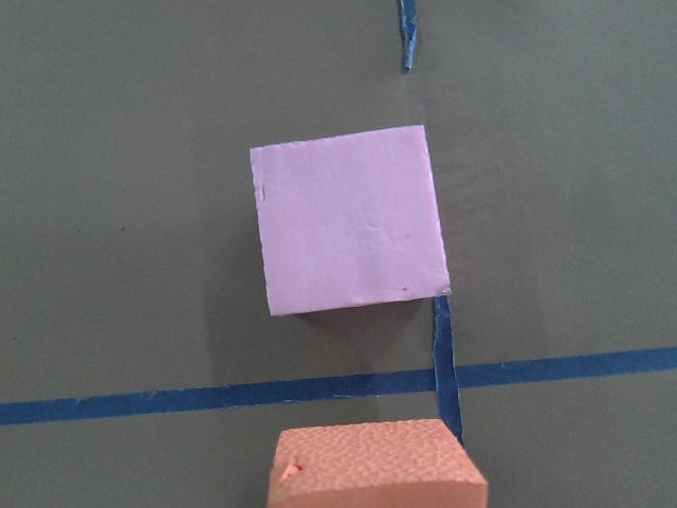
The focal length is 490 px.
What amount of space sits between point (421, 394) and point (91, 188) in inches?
7.21

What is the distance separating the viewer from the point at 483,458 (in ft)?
0.708

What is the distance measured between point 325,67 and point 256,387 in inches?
6.15

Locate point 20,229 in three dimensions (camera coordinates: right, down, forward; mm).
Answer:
(-153, -13, 235)

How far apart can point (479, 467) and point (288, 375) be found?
3.68 inches

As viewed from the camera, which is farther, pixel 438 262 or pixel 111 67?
pixel 111 67

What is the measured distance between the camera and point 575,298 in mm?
223

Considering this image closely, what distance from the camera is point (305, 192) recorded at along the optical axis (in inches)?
6.78

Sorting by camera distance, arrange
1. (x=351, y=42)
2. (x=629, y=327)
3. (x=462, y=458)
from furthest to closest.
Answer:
(x=351, y=42) → (x=629, y=327) → (x=462, y=458)

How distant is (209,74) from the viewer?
0.792 ft

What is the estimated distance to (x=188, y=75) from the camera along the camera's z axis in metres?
0.242

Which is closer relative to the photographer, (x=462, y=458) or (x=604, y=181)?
(x=462, y=458)

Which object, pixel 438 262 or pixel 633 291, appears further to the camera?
pixel 633 291

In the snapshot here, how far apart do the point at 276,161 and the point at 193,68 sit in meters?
0.103

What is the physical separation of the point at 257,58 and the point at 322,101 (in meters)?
0.039

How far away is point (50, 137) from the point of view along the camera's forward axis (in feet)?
0.787

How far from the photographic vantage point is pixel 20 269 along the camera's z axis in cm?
23.3

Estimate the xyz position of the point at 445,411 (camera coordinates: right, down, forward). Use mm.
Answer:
(48, 69, 219)

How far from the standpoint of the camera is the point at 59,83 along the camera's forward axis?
0.797 ft

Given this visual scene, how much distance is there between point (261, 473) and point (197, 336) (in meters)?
0.068

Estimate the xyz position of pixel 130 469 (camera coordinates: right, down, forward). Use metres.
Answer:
(-0.093, 0.096, 0.220)

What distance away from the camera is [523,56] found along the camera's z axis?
0.238m

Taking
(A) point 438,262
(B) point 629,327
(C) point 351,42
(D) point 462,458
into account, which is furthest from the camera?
(C) point 351,42
